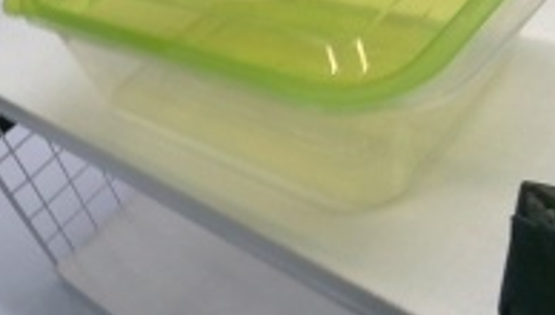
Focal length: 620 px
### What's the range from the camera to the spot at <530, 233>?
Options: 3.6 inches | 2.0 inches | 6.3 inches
3.6 inches

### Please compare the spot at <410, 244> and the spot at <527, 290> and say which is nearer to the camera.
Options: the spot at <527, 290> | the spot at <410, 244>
the spot at <527, 290>

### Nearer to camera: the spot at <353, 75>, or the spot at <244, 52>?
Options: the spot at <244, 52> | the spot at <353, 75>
the spot at <353, 75>

